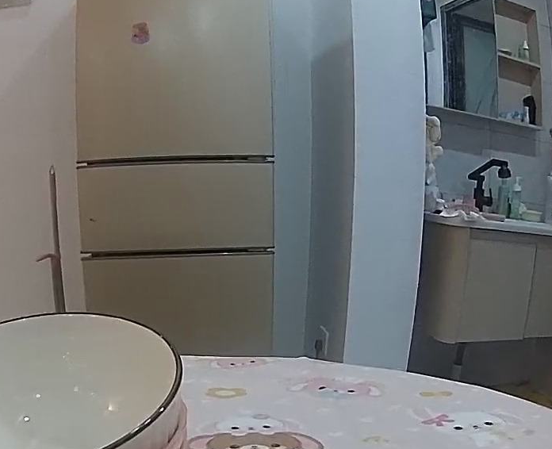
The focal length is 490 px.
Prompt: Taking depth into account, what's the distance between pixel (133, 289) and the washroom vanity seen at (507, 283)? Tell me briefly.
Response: It comes to 4.0 ft.

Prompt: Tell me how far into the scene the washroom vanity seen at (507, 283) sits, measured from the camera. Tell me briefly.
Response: Roughly 5.1 ft.

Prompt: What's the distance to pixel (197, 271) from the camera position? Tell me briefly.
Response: Approximately 4.1 ft.

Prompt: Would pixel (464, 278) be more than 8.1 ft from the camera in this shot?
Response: Nope

